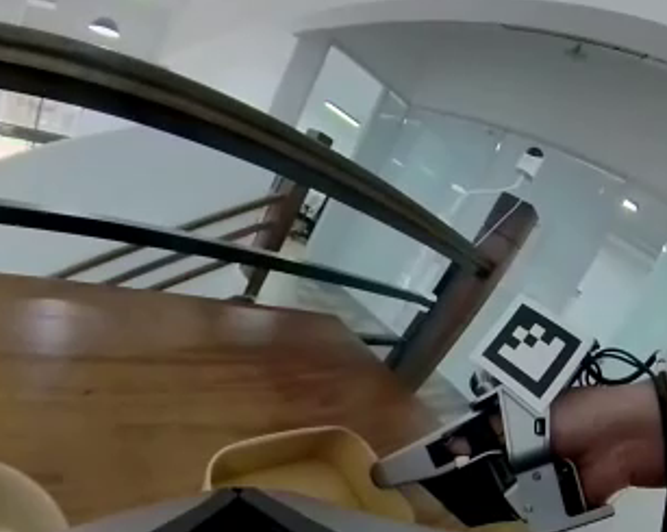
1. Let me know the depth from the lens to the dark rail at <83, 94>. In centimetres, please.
32.1 centimetres or so.
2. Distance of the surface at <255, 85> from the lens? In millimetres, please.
Somewhere near 3205 millimetres.
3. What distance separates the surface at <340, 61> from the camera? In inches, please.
It's about 135.7 inches away.
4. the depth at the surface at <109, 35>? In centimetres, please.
438.6 centimetres.
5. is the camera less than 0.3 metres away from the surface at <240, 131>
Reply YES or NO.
NO
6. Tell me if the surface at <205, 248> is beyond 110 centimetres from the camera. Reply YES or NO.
NO
